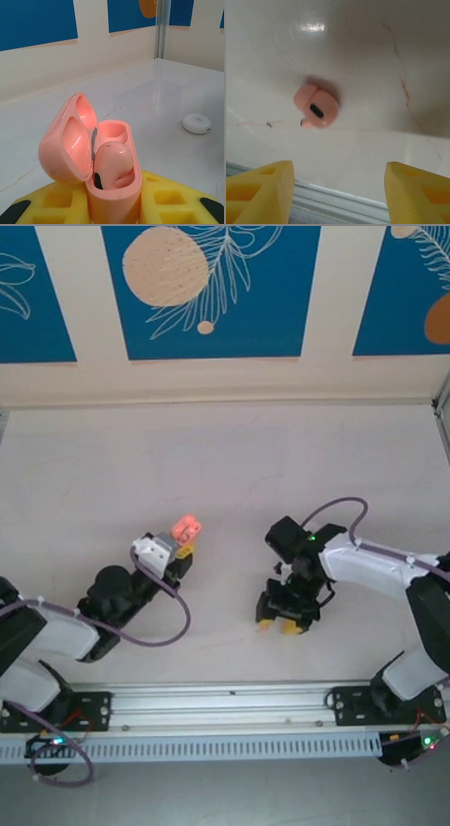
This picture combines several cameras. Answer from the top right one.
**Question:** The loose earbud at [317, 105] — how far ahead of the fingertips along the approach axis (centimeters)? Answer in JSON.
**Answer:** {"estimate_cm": 1.1}

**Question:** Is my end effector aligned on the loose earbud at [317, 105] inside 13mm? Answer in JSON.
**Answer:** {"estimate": false}

